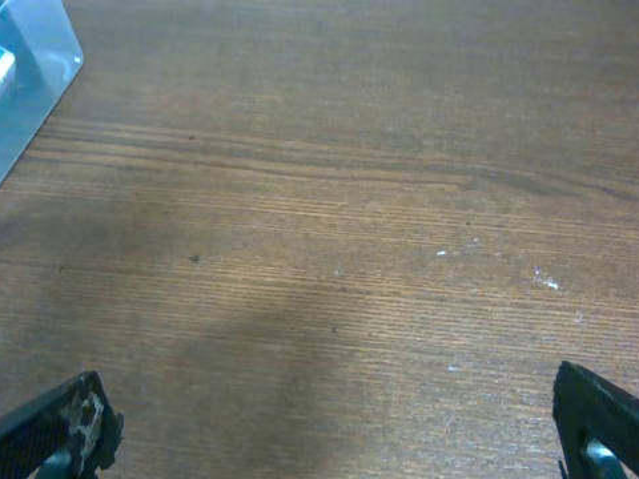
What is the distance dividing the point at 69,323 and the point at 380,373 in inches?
5.75

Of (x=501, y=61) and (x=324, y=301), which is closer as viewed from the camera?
(x=324, y=301)

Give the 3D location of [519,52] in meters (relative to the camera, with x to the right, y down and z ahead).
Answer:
(0.152, -0.142, 0.328)

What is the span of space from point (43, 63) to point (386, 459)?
293mm

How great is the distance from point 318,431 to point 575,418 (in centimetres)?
11.9

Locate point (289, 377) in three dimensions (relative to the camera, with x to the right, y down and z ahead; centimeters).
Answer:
(-1.3, 6.1, 19.1)

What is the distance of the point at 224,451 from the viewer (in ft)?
0.570

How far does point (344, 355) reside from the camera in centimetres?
19.7

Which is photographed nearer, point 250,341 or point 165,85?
point 250,341

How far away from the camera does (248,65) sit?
0.308 metres

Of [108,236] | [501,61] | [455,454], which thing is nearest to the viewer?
[455,454]

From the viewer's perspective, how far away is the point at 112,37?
12.69 inches

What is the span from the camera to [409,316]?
0.683 ft

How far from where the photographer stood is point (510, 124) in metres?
0.284

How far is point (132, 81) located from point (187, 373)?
0.692 ft

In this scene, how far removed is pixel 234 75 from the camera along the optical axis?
30.2 cm

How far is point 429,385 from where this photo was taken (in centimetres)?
19.1

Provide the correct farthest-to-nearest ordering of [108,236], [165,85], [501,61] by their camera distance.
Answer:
[501,61], [165,85], [108,236]

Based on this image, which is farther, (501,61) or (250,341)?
(501,61)

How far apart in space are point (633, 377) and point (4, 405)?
10.87 inches

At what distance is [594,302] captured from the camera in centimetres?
21.5

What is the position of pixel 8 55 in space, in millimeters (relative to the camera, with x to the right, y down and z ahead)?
(-170, -101, 231)

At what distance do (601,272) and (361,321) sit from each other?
0.130 metres
